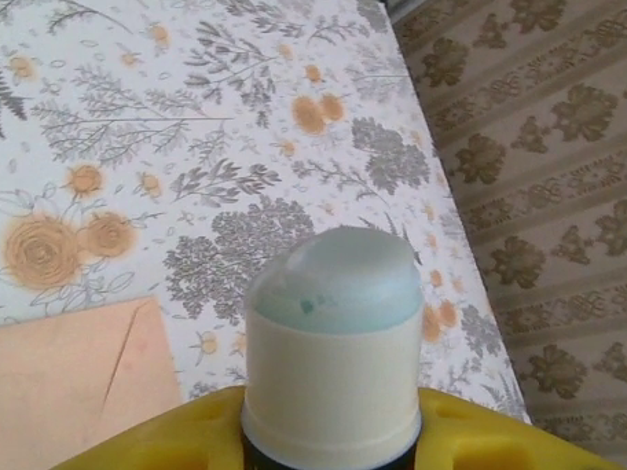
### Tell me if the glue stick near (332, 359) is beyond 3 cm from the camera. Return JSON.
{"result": true}

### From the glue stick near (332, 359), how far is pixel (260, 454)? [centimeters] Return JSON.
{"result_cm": 1.9}

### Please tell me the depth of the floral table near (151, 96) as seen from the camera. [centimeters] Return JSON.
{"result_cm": 39.9}

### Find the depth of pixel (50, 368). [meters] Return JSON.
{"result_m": 0.296}

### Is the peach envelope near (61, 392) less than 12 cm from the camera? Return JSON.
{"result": false}

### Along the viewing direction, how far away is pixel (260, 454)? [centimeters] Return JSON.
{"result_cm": 6.9}

